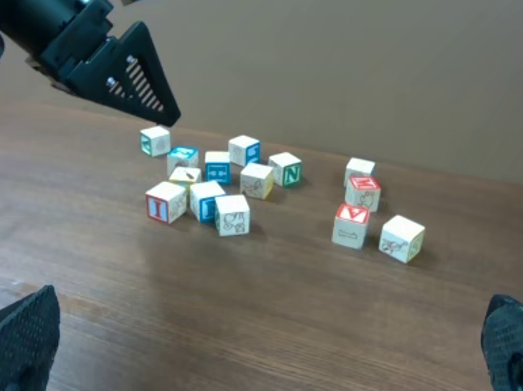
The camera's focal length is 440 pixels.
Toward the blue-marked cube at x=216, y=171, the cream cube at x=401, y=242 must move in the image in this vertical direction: up.
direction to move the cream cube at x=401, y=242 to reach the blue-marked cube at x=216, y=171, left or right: left
